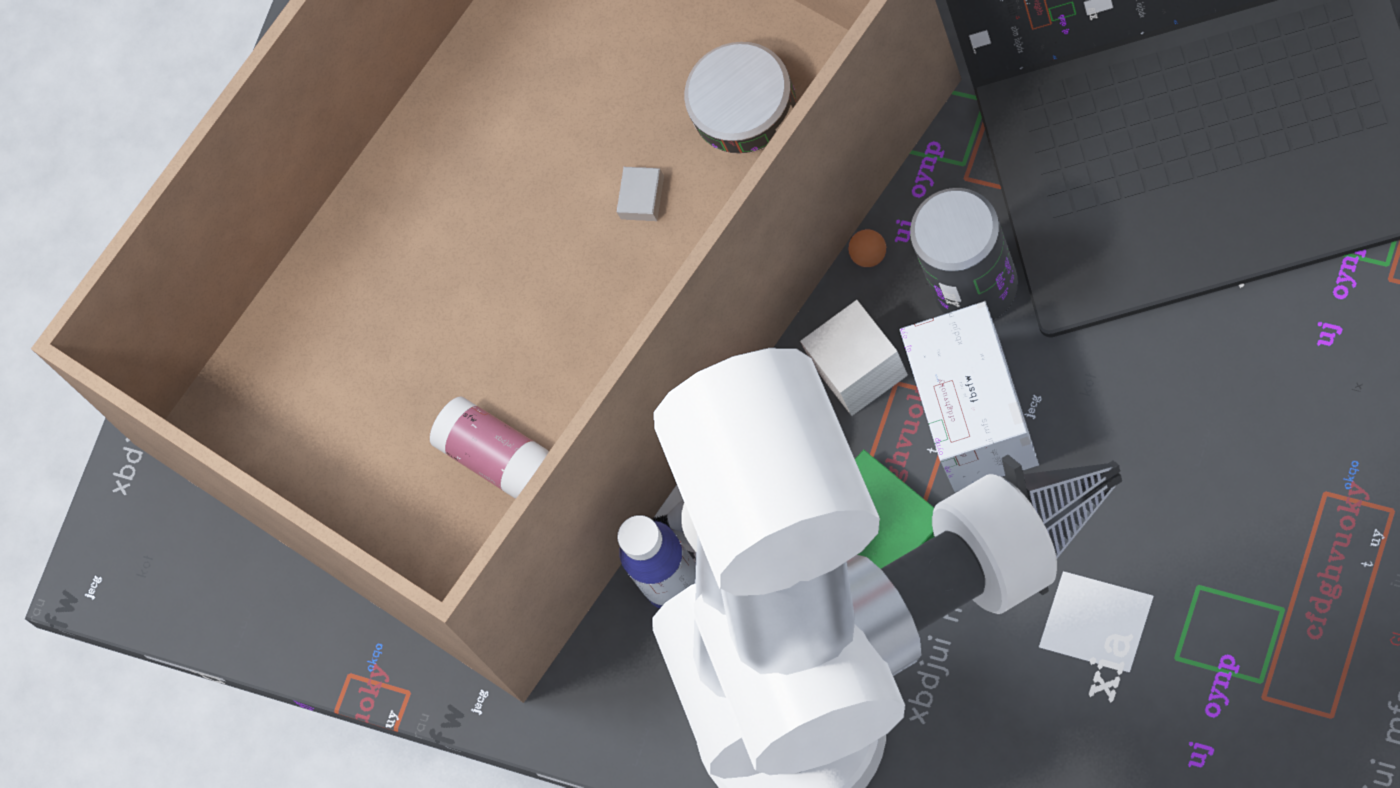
**What's the camera's distance to the can at pixel (964,252)? Round it.**
Around 2.6 m.

**What's the camera's distance to the laptop at pixel (1184,142)? Round it.**
Around 2.8 m.

**What's the camera's distance to the block at pixel (640,193)? Round it.**
Around 2.8 m.

